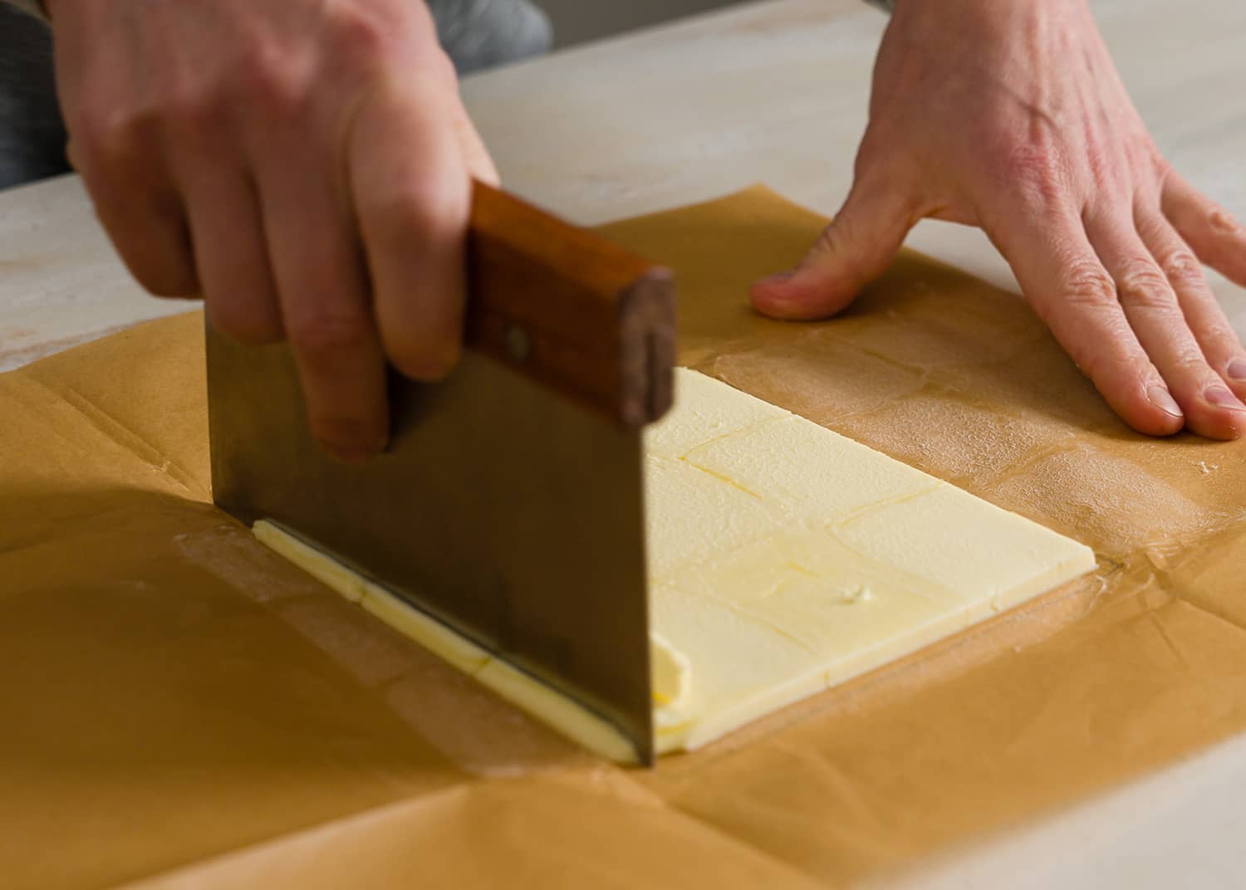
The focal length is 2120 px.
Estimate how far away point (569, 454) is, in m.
0.49
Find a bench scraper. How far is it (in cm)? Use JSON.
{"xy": [491, 458], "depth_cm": 51.4}
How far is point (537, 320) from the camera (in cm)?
47.6
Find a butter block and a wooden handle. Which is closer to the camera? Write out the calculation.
Butter block: at (767, 568), depth ≈ 56.8 cm
Wooden handle: at (568, 310), depth ≈ 46.6 cm
Depths: 46.6 < 56.8
Answer: wooden handle
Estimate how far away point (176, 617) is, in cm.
56.7
